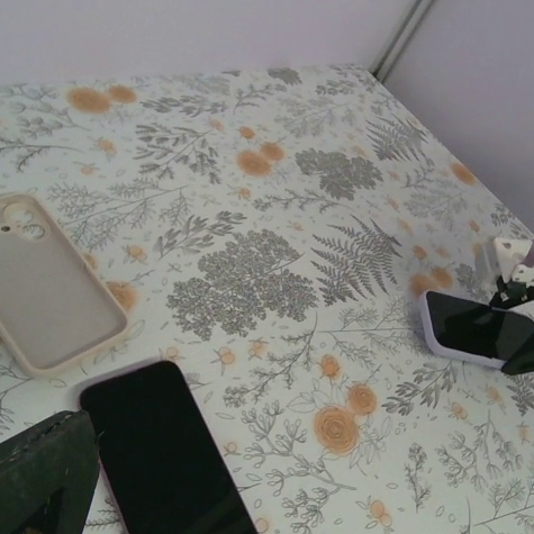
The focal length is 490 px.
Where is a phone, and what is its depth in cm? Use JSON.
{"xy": [172, 488], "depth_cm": 30.7}
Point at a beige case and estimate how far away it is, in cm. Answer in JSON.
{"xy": [53, 311], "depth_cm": 34.8}
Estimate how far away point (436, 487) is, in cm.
39.9
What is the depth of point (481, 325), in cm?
50.5
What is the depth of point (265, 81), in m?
0.674
